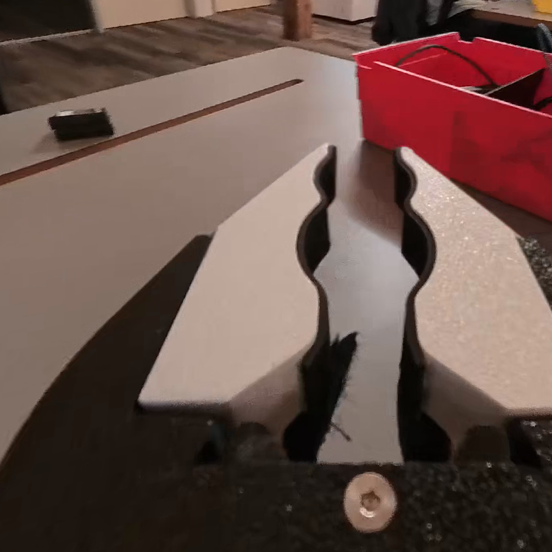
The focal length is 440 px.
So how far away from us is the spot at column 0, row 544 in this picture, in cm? 6.3 cm
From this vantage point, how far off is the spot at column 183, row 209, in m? 0.418 m
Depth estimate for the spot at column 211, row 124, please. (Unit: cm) 55.9 cm
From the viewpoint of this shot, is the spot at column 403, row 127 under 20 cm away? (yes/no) no
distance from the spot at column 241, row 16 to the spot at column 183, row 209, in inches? 185.1 in
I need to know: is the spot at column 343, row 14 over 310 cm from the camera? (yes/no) yes
